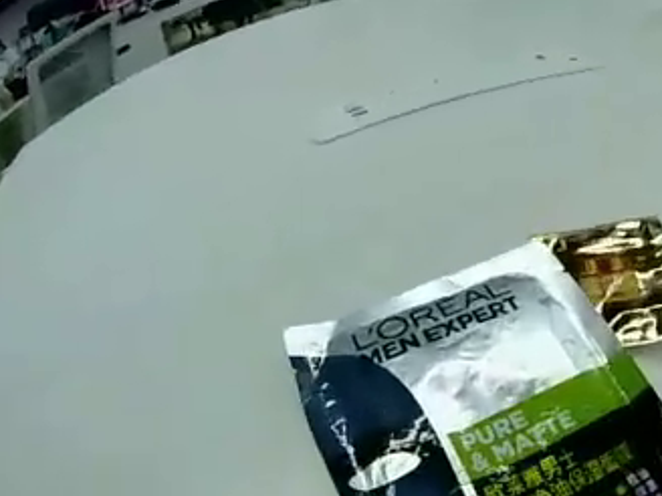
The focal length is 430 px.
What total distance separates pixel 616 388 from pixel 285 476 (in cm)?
12.2

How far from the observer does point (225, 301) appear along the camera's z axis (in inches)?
8.02

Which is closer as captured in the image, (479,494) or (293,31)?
(479,494)

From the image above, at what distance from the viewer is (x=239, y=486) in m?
0.135

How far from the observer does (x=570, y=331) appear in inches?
5.43

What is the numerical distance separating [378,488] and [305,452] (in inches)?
1.21

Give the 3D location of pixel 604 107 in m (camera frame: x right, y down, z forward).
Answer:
(0.201, -0.120, 0.271)

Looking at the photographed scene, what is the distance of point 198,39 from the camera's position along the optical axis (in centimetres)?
362.1

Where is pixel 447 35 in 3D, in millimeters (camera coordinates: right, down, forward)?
(118, -257, 450)

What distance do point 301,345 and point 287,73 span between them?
13.86 inches

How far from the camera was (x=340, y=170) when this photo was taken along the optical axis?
26.2 centimetres

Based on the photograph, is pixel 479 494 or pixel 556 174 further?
pixel 556 174

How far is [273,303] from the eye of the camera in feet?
0.638

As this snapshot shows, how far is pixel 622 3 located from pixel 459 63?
0.609 metres

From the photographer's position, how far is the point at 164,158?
35.4 cm

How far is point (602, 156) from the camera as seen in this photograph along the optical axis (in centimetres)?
22.4

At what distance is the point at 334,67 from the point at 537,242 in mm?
321

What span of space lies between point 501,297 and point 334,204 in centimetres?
11.2

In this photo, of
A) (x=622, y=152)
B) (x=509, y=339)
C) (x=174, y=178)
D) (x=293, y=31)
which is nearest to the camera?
(x=509, y=339)

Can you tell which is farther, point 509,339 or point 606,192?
point 606,192

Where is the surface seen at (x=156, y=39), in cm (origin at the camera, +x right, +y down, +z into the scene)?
(-91.5, -102.2, 179.2)

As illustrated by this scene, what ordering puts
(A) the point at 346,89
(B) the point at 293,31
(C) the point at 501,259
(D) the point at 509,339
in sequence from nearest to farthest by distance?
(D) the point at 509,339, (C) the point at 501,259, (A) the point at 346,89, (B) the point at 293,31

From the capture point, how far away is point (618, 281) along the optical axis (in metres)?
0.147
